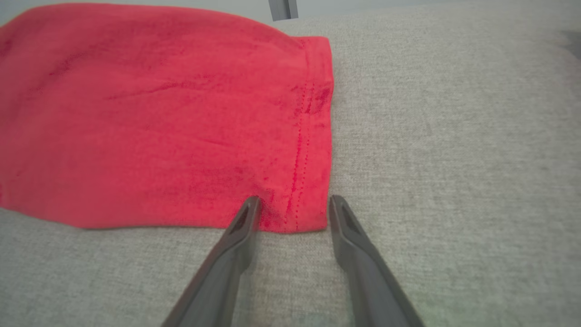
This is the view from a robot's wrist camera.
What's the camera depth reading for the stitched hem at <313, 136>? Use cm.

11.8

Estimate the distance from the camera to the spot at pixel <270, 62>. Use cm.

13.7

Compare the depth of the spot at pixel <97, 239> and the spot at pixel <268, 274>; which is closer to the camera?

spot at pixel <268, 274>

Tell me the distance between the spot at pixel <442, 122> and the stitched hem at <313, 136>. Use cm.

6.6

